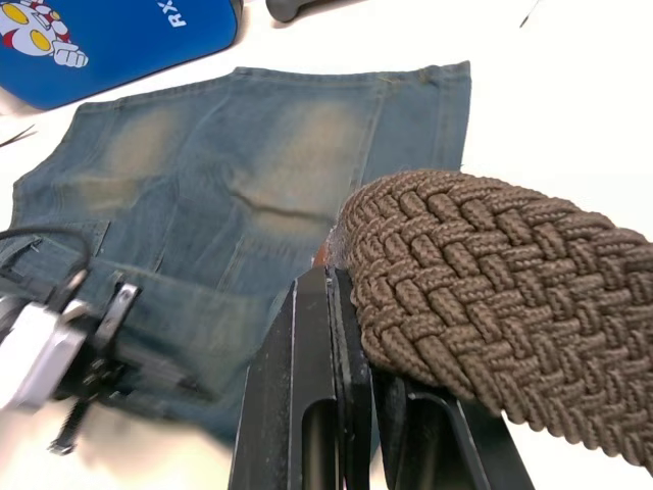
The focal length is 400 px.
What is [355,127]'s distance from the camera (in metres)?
0.409

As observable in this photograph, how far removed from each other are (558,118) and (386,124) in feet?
0.509

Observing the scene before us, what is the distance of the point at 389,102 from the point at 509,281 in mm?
386

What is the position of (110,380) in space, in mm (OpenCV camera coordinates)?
(-142, 92, 262)

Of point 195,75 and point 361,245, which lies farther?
point 195,75

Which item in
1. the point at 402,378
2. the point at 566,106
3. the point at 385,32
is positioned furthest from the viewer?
the point at 385,32

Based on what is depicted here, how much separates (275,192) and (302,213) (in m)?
0.042

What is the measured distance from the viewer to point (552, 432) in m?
0.057

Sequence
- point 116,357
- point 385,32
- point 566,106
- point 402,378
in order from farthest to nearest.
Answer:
point 385,32 > point 566,106 > point 116,357 > point 402,378

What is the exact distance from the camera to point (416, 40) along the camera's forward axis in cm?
46.9

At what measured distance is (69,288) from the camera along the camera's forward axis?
0.256 meters

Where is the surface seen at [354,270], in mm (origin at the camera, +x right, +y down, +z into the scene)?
(5, 5, 74)

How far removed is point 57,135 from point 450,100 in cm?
57.7

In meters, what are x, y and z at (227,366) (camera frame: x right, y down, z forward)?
(-0.073, 0.093, 0.296)

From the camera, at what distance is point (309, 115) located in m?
0.438

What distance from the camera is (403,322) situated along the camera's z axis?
61 mm

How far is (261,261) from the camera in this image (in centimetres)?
34.4

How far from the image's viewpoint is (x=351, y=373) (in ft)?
0.199

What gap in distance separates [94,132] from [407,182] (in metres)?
0.623

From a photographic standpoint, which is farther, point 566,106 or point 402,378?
point 566,106

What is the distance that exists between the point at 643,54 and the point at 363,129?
268 millimetres

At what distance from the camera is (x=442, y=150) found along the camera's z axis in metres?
0.360

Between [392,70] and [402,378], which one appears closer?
[402,378]
